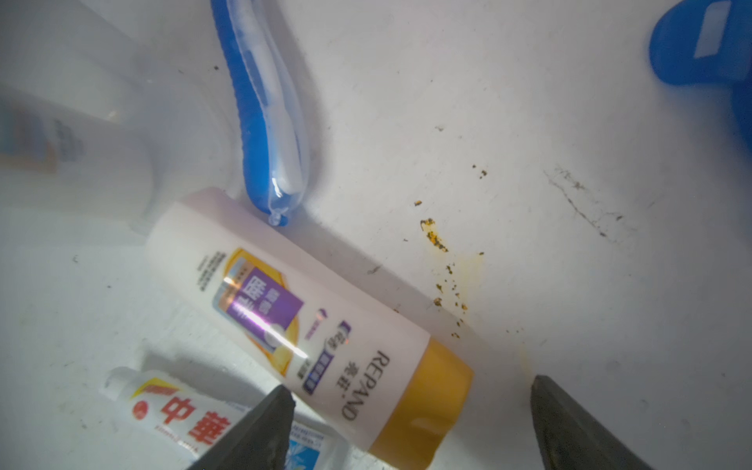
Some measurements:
Estimate the distance between the fingertips and the lid near (121, 374).
(A) 3.9 cm
(B) 6.7 cm
(C) 11.6 cm
C
